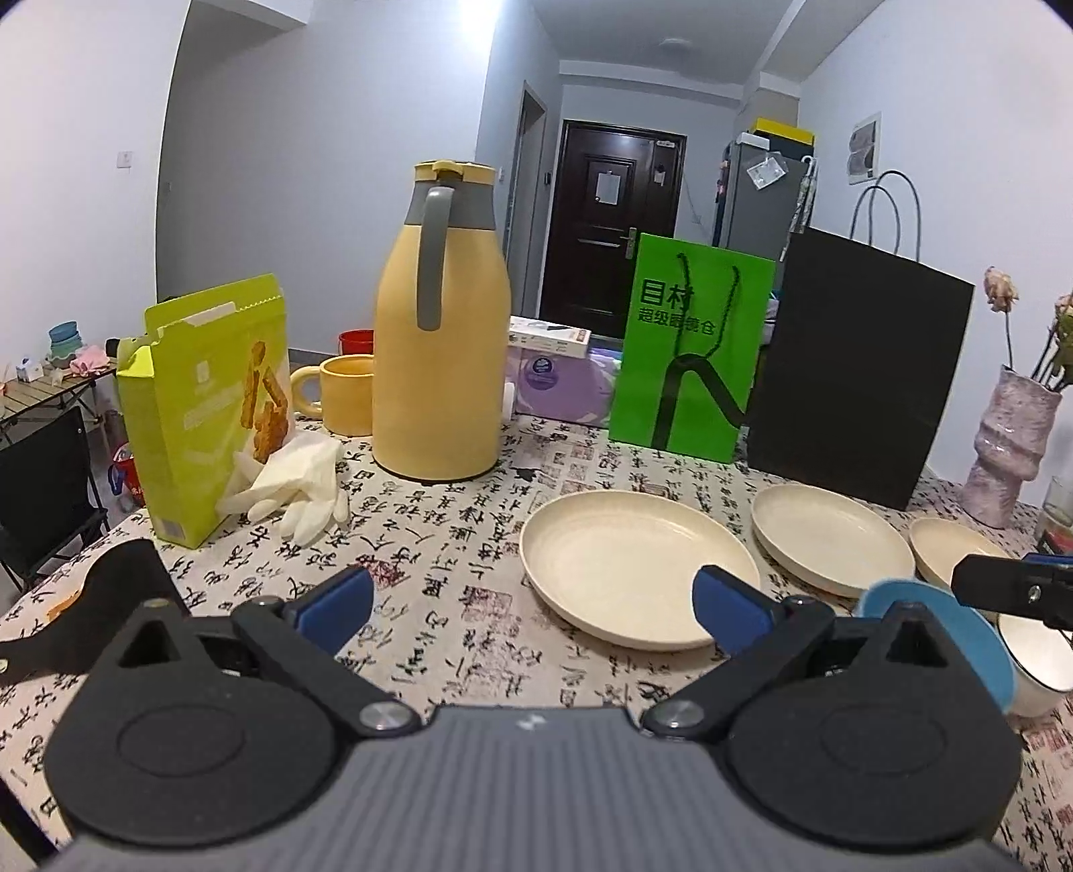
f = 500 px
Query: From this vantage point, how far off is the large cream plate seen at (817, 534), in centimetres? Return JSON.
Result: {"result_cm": 50.7}
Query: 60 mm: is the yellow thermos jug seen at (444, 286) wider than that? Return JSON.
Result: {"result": true}
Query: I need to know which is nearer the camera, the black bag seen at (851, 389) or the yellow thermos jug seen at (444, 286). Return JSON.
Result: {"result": "yellow thermos jug"}
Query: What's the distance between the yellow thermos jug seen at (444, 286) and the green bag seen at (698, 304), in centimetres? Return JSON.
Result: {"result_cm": 32.9}
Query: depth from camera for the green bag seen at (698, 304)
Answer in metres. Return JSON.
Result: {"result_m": 0.593}
